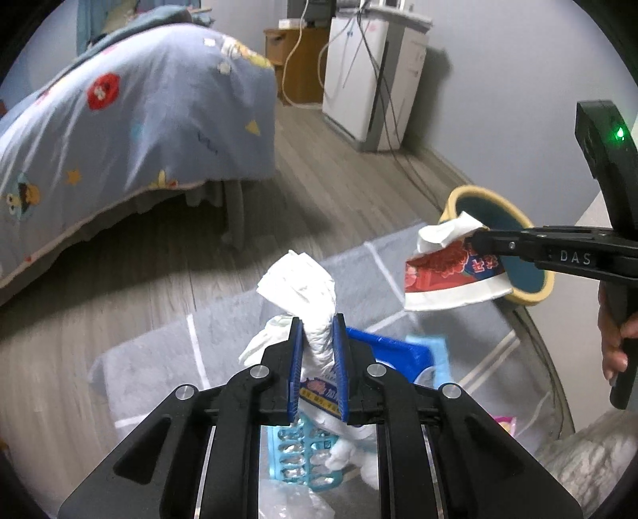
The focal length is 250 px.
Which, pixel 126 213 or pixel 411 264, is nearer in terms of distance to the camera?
pixel 411 264

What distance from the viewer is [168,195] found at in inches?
18.55

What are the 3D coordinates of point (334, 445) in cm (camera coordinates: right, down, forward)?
(1.3, 16.4, 17.7)

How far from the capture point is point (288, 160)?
84.6 centimetres

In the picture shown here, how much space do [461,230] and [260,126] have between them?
1.371 ft

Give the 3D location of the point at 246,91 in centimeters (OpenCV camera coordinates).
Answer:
(-13.6, -32.2, 36.1)

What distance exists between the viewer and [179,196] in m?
0.69

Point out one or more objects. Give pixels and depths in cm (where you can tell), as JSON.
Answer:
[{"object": "crumpled white tissue", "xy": [302, 288], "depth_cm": 13.1}, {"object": "bed", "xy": [119, 119]}, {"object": "blue wipes pack", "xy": [394, 351], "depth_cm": 16.4}]

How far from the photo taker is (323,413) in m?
0.16

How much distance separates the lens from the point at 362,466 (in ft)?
0.54

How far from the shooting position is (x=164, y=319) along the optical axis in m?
0.47

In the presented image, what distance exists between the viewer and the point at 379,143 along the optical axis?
922 mm

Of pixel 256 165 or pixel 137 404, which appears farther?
pixel 256 165

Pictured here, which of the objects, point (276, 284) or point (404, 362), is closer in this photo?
point (276, 284)

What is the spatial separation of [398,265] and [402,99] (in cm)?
81.9

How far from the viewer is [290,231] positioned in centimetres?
64.3

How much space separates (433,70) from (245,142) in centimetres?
84.2

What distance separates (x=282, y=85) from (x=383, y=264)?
131.2cm
